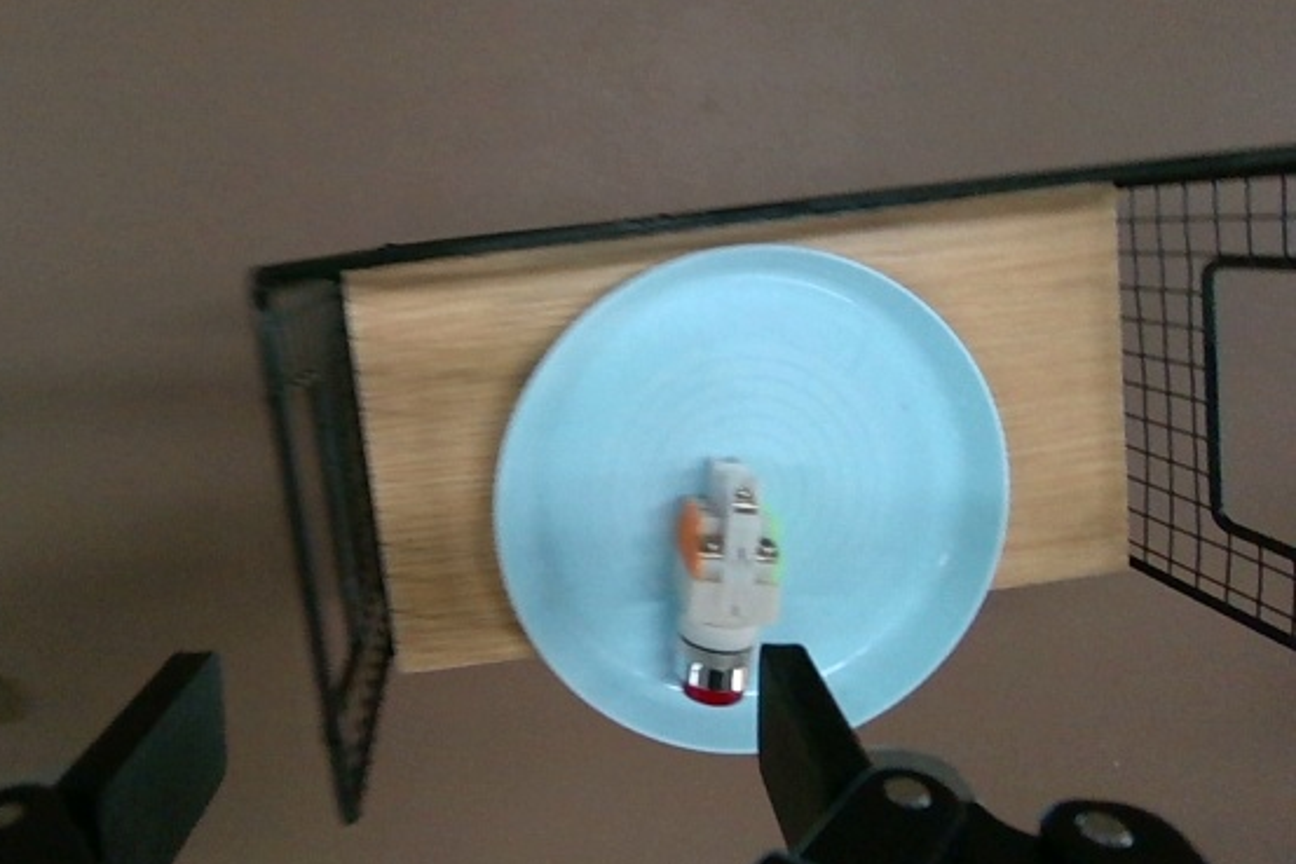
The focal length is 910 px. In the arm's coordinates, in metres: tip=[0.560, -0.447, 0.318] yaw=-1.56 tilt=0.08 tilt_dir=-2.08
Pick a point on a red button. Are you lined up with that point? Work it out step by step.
Red button: at (722, 591)
Where the gripper would land: (493, 442)
Error right in the image ~ 0.082 m
Error up in the image ~ -0.058 m
Image right, in the arm's axes = (cos(yaw), sin(yaw)) = (cos(-1.56), sin(-1.56)) = (0.011, -1.000)
Image up, in the arm's axes = (-sin(yaw), cos(yaw)) = (1.000, 0.011)
Move = error right * image right + error up * image up = 0.082 * (0.011, -1.000) + (-0.058) * (1.000, 0.011) = (-0.057, -0.083) m
Goal = tip + move = (0.560, -0.447) + (-0.057, -0.083) = (0.503, -0.530) m
Length of the move = sqrt((-0.057)**2 + (-0.083)**2) = 0.101 m
Lined up (within 0.02 m)? 0.101 >= 0.02, so no
